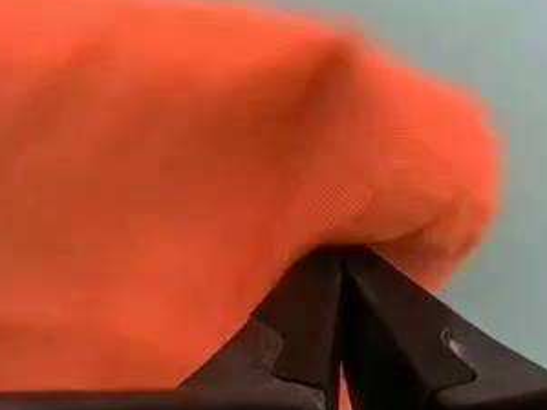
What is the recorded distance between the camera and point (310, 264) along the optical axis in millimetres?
96

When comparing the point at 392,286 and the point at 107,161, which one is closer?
the point at 392,286

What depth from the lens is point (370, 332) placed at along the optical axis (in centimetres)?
8.1

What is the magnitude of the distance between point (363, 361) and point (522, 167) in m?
0.07

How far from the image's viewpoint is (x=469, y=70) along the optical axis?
0.13 meters

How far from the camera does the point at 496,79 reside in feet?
0.44

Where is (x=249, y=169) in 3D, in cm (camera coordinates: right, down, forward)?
(-0.5, -0.7, 12.0)

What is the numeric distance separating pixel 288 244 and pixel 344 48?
3.9 cm

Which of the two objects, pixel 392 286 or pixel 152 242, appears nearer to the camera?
pixel 392 286

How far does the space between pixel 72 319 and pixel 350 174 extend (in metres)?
0.07

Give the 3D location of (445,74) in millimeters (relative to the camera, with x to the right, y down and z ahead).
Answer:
(39, -30, 133)

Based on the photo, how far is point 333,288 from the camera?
8.6cm

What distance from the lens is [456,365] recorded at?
0.209 feet

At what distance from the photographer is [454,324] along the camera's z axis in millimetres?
73

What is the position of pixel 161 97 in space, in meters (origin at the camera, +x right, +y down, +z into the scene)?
(-0.023, -0.022, 0.119)

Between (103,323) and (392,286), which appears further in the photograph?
(103,323)

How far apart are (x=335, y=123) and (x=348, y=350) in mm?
42

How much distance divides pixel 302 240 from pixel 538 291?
0.06 meters

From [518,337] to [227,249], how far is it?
0.07 meters

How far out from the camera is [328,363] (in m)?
0.07

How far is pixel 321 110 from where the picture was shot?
0.11 m
